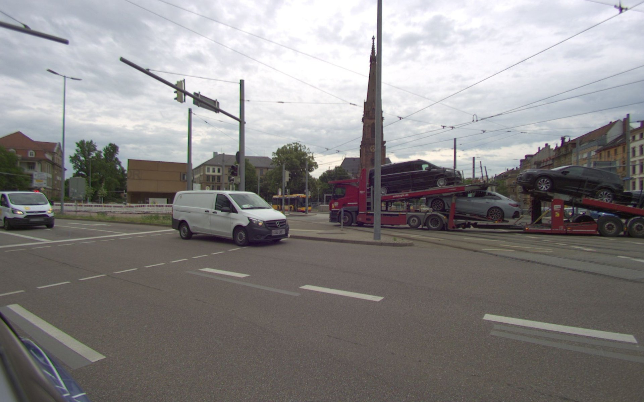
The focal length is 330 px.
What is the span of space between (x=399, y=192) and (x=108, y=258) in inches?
611

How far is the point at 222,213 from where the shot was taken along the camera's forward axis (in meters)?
11.7

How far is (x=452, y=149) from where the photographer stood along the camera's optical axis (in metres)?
32.0

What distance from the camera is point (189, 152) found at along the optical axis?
21096 mm

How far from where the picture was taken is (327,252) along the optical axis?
9.81 m

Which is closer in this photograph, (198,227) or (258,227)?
(258,227)

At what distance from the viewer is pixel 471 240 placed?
13.4m

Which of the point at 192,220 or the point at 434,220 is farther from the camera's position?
the point at 434,220

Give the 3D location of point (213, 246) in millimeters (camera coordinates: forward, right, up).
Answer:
(11184, -3460, -1519)

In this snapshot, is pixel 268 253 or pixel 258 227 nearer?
pixel 268 253

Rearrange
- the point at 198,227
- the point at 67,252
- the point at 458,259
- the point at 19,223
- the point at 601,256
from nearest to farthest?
the point at 458,259
the point at 601,256
the point at 67,252
the point at 198,227
the point at 19,223

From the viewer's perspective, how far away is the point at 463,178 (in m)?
17.6

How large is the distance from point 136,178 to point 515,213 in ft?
165

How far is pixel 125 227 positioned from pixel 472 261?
58.6 ft

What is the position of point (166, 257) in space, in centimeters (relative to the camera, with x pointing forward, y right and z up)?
(907, -409, -153)

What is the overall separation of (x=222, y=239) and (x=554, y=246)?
37.4 ft

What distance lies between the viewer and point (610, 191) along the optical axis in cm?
1608

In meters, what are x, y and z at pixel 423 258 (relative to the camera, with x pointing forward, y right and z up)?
(8.74, 2.79, -1.48)

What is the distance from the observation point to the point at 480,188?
17.1 metres

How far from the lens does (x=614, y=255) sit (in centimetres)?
926

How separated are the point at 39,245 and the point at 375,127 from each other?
1244 cm

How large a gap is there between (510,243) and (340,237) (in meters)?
6.19

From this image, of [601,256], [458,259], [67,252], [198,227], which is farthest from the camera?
[198,227]
